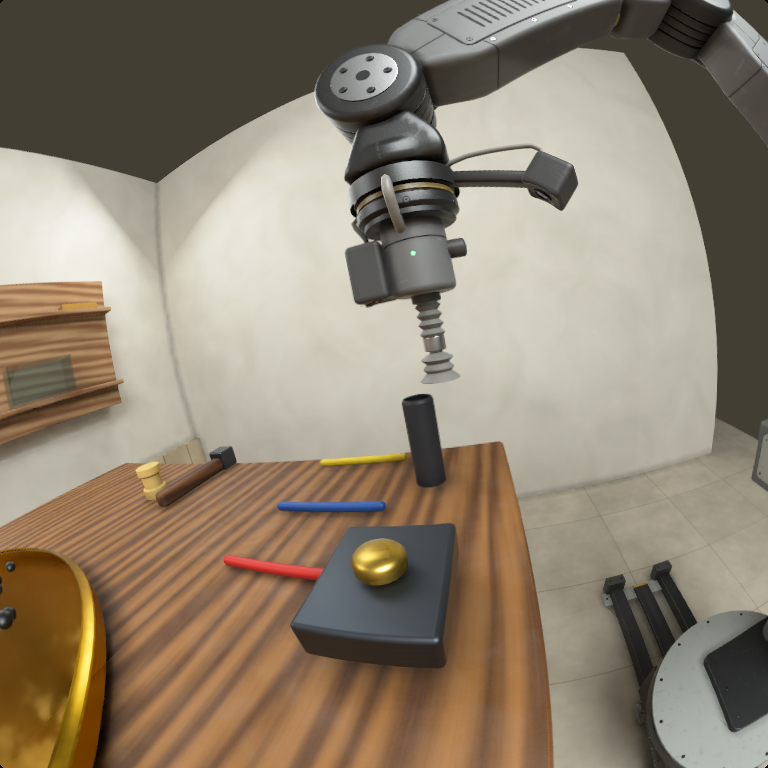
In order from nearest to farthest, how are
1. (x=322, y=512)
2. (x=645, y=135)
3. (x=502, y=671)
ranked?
(x=502, y=671) < (x=322, y=512) < (x=645, y=135)

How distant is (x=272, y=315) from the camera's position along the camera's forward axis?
1.71m

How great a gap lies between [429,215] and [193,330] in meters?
2.15

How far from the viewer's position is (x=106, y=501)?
0.63 metres

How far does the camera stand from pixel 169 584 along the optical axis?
1.072ft

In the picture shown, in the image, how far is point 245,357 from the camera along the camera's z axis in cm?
180.8

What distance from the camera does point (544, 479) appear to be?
1.53 meters

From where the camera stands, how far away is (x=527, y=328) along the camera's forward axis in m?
1.42

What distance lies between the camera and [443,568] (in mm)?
240

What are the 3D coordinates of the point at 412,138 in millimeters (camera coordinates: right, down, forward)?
(16, -137, 146)

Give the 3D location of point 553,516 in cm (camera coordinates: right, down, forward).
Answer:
(81.4, 63.7, 133.3)

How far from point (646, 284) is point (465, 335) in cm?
100.8

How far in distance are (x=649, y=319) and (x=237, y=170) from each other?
2.48 metres

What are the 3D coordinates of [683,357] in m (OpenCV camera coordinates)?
(1.591, -0.141, 1.212)

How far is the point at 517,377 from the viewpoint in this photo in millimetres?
1472

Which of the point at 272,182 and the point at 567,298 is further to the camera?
the point at 272,182

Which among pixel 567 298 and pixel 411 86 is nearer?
pixel 411 86

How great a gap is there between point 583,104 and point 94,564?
2516mm

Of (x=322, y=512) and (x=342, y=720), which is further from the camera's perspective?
(x=322, y=512)

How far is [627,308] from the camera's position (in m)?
1.26

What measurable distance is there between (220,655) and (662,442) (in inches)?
80.07

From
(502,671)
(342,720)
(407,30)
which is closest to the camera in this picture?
(407,30)

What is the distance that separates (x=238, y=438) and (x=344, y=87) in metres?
2.10
